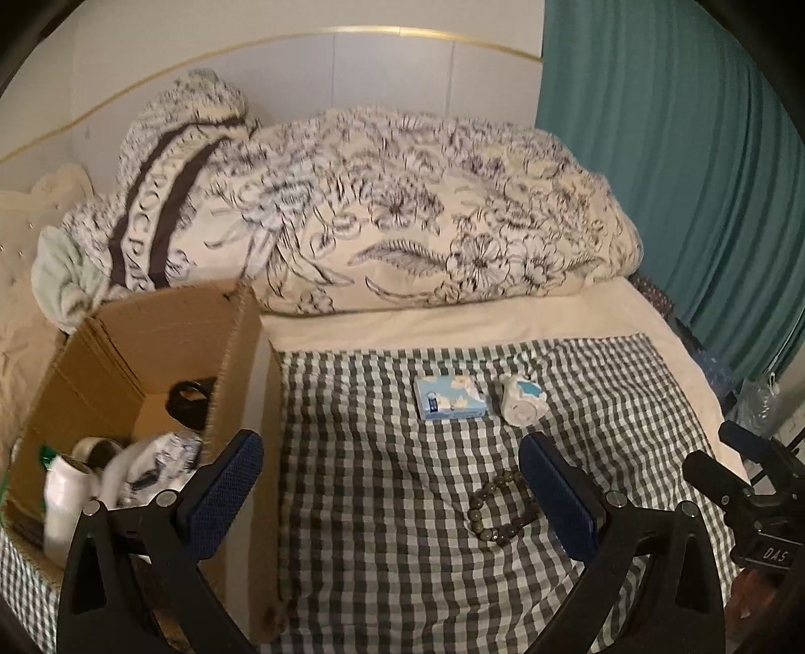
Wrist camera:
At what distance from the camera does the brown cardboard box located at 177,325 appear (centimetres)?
25.9 centimetres
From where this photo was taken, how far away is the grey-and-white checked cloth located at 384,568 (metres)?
0.211 metres
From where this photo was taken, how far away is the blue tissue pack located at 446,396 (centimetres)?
32.7 centimetres
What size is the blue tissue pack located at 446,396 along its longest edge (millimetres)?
73 millimetres
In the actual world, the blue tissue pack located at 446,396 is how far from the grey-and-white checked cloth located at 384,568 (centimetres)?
18.7 centimetres
